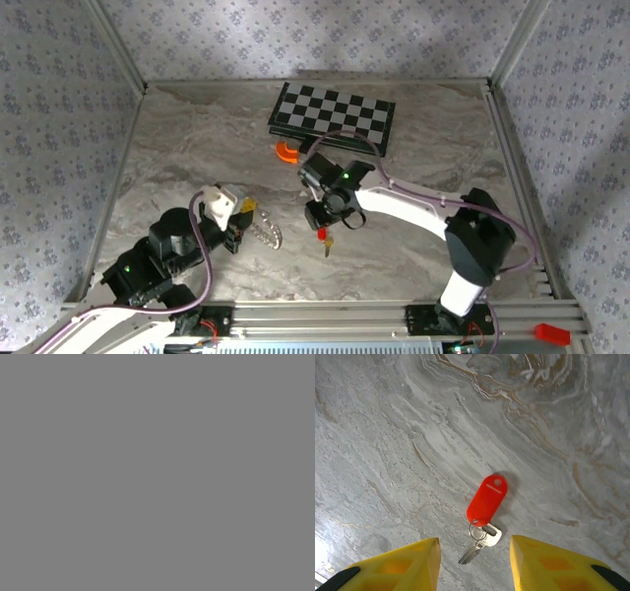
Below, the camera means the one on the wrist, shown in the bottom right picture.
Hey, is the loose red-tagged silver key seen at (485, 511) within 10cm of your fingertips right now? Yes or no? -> yes
